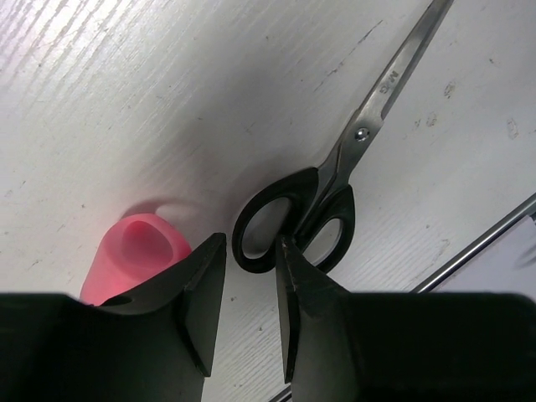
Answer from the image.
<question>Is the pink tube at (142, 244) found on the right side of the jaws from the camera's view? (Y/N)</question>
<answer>N</answer>
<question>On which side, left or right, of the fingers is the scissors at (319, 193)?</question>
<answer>right</answer>
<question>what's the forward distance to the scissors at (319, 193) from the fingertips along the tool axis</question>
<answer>approx. 3 centimetres</answer>
